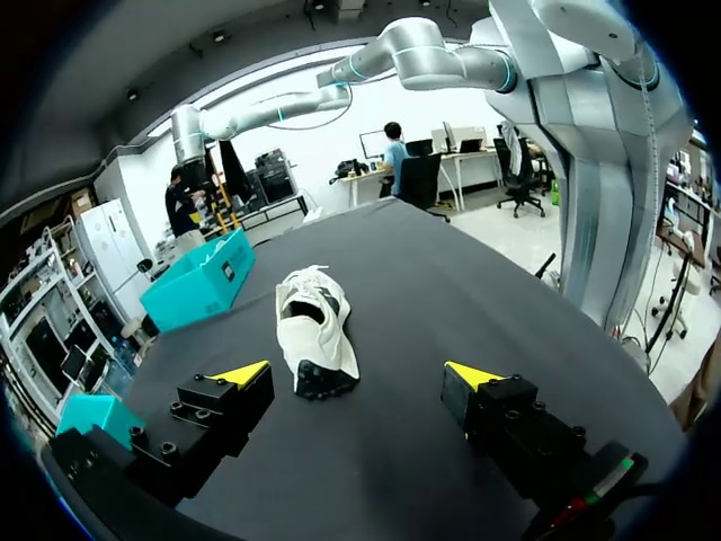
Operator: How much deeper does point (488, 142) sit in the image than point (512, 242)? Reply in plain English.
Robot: My estimate is 1.25 meters.
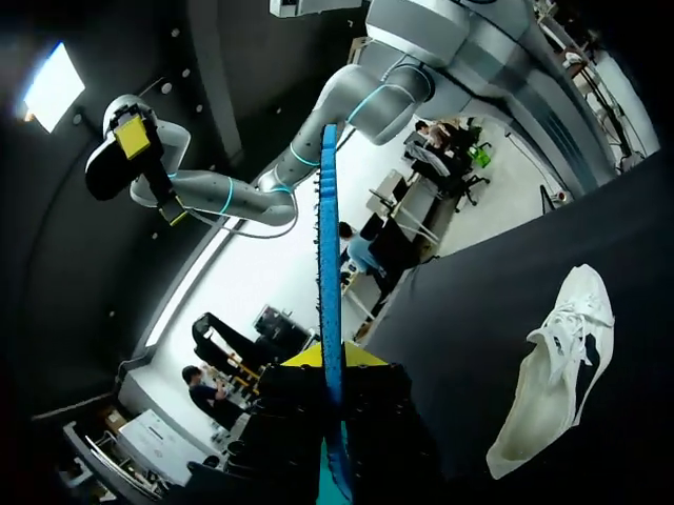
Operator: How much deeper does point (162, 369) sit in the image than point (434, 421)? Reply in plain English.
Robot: My estimate is 2.18 meters.
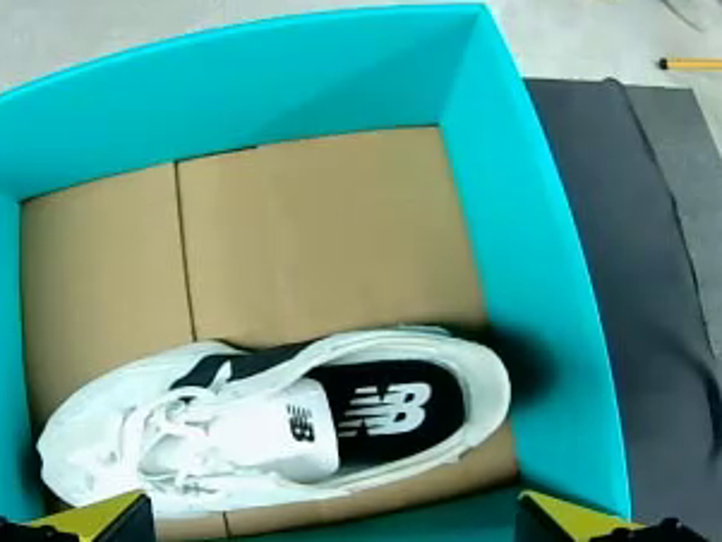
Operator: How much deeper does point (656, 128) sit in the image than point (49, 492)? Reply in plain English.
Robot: My estimate is 0.13 meters.
